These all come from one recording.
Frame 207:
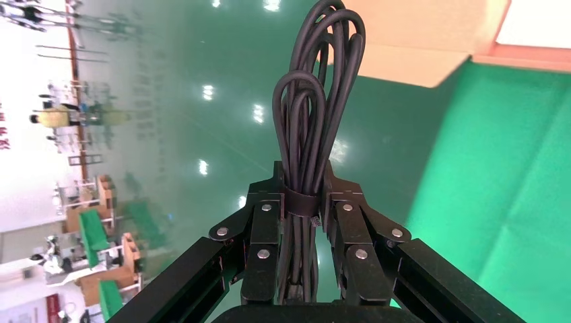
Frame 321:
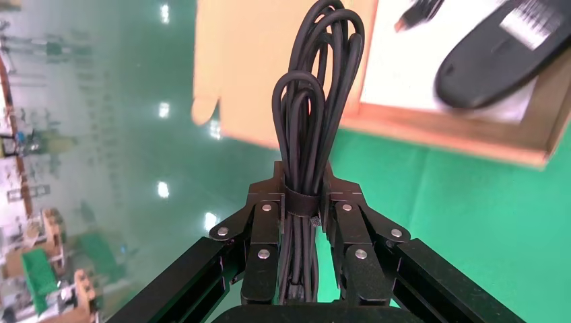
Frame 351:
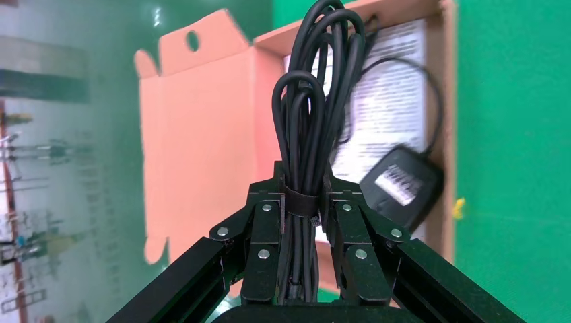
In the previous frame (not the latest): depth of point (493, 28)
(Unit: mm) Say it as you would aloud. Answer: Two hundred twenty-nine millimetres.
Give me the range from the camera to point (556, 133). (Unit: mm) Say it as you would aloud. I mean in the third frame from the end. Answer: Three hundred twenty millimetres.
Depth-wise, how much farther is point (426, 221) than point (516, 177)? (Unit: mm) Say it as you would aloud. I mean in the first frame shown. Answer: Eighty-six millimetres.
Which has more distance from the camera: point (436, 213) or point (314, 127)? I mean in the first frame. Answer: Point (436, 213).
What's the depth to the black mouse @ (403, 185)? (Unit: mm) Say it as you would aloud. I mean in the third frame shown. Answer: Two hundred twenty-nine millimetres.
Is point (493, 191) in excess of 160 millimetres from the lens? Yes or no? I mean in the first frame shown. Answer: Yes.
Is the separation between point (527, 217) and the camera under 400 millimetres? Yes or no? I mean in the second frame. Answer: Yes.
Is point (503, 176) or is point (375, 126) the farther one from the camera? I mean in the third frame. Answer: Point (375, 126).
